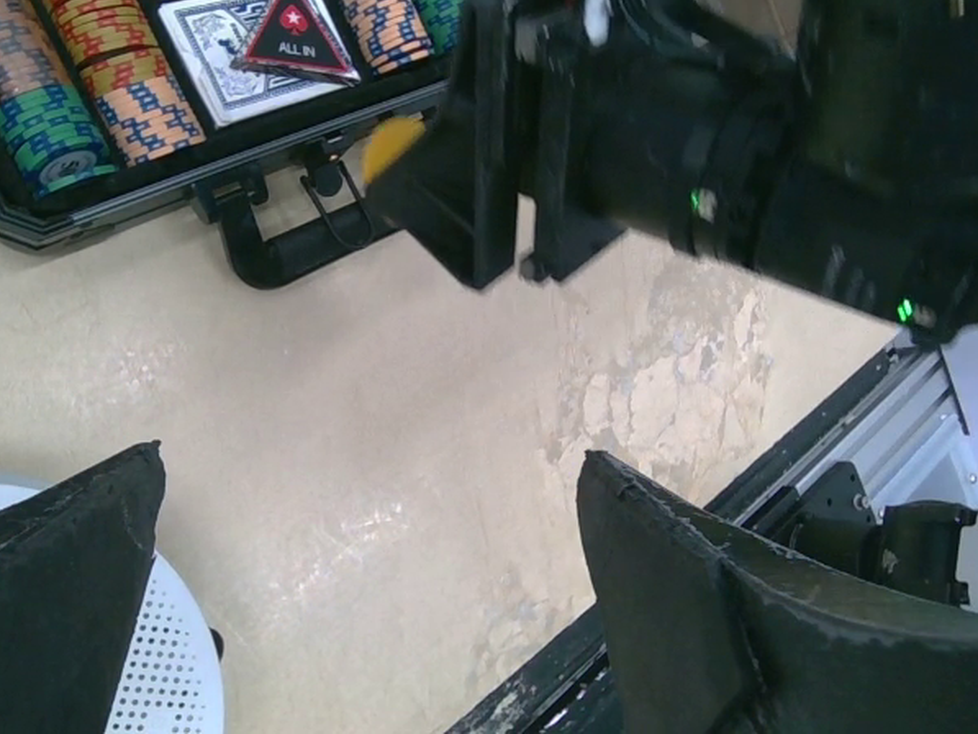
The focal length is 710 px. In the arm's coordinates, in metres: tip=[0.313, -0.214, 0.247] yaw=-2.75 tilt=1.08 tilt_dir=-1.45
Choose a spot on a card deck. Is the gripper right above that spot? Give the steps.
Card deck: pixel (212, 69)
Spot straight below the gripper: (181, 467)
Offset right in the image ~ -0.003 m
Offset up in the image ~ 0.197 m
Image right, in the arm's axes = (cos(yaw), sin(yaw)) = (cos(-2.75), sin(-2.75)) = (-0.924, -0.382)
Image up, in the arm's axes = (-sin(yaw), cos(yaw)) = (0.382, -0.924)
Move = offset right * image right + offset up * image up = -0.003 * (-0.924, -0.382) + 0.197 * (0.382, -0.924) = (0.078, -0.181) m
Goal = tip + move = (0.313, -0.214) + (0.078, -0.181) = (0.391, -0.395) m
Distance to move = sqrt(0.078**2 + (-0.181)**2) = 0.197 m
Lined up (within 0.02 m)? 0.197 >= 0.02, so no
